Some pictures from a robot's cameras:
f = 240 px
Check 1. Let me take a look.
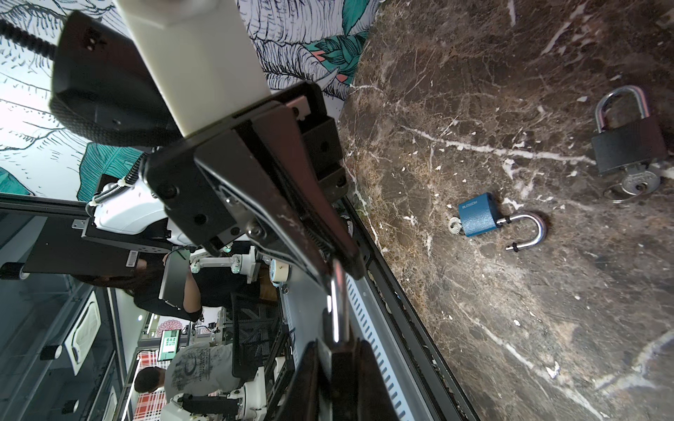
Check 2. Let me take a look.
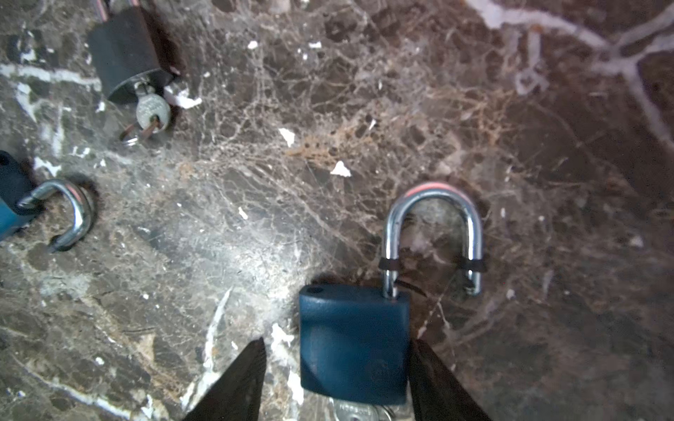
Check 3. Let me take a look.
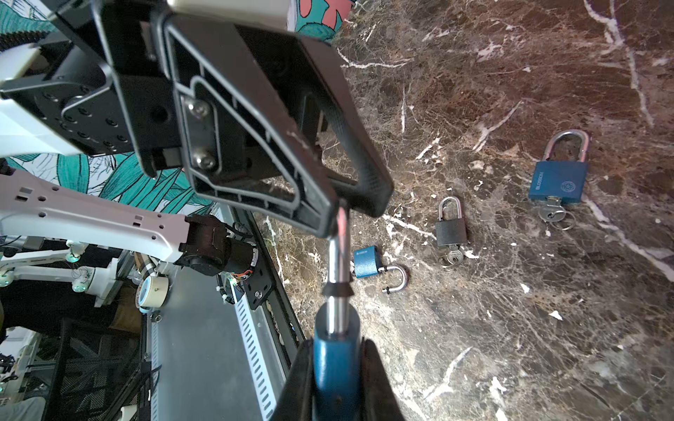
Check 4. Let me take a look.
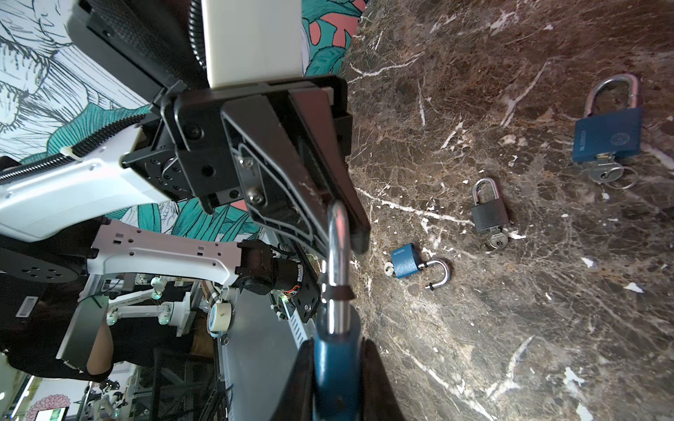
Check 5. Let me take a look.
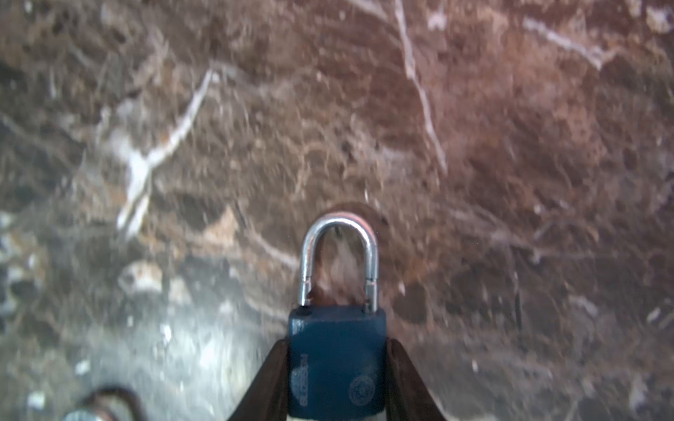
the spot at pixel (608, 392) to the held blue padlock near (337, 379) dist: 130 mm.
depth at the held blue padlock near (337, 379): 82 mm.
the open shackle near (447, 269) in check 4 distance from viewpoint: 280 mm.
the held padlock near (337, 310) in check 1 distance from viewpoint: 75 mm.
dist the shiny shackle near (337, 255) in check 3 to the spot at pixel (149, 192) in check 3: 751 mm.
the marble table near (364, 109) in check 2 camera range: 99 mm.
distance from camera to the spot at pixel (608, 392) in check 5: 108 mm.
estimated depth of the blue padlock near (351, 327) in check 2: 90 mm.
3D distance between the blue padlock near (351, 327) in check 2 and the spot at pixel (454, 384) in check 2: 36 mm.
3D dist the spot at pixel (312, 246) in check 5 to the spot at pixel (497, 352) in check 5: 93 mm.
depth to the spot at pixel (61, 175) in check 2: 131 mm.
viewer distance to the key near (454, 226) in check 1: 284 mm.
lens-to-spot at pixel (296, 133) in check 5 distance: 100 mm.
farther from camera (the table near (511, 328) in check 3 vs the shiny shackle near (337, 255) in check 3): The table.
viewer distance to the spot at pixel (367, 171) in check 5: 101 mm.
